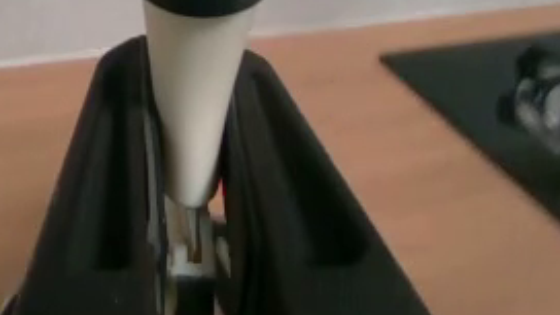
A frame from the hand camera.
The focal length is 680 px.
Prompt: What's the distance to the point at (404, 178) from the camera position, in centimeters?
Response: 64.1cm

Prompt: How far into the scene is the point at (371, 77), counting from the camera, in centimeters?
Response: 76.4cm

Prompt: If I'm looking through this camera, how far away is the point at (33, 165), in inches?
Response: 21.1in

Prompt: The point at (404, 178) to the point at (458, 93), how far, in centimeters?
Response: 14.5cm

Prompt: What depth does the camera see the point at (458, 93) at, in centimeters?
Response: 73.6cm

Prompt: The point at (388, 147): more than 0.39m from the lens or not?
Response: yes

